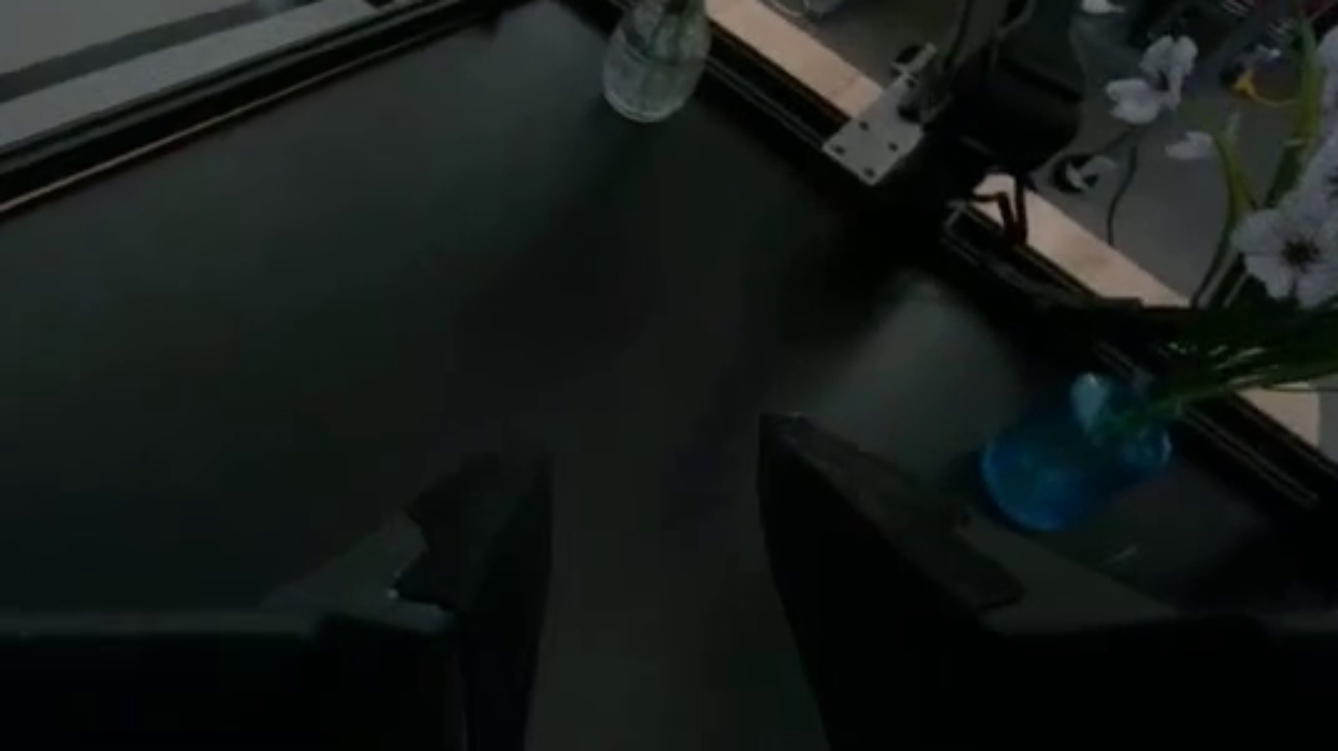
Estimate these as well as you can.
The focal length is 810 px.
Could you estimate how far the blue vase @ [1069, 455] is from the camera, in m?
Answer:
0.461 m.
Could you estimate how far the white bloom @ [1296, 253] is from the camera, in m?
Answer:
0.264 m.
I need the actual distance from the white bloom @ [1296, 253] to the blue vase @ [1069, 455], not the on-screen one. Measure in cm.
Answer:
22.6 cm.
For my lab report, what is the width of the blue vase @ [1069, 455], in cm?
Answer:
6.3 cm.
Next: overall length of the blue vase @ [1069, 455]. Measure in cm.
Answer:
9.1 cm.
